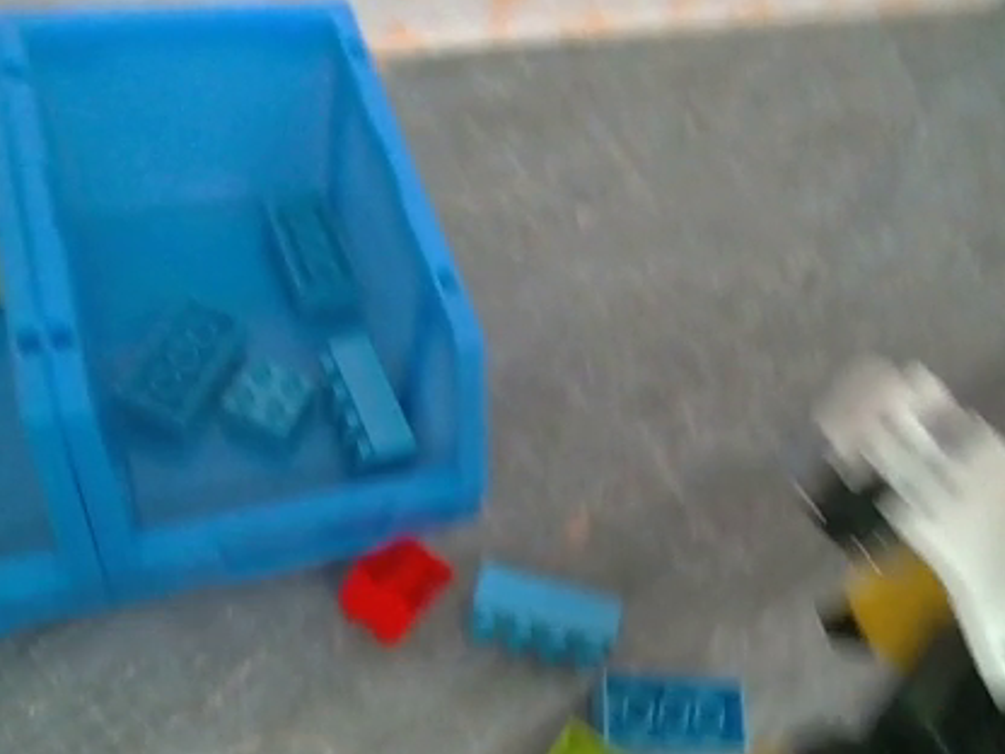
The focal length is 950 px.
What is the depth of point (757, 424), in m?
0.516
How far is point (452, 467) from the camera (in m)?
0.397
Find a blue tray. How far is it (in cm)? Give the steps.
Location: (293, 530)
Opposite edges: (103, 10), (125, 602)
Span in the image = sqrt((125 - 103)^2 + (602 - 10)^2) = 592 px
Actual span ≈ 25.2 cm
Depth = focal length * actual span / span in the image = 950 * 25.2 / 592 = 40.4 cm
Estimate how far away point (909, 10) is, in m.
0.745
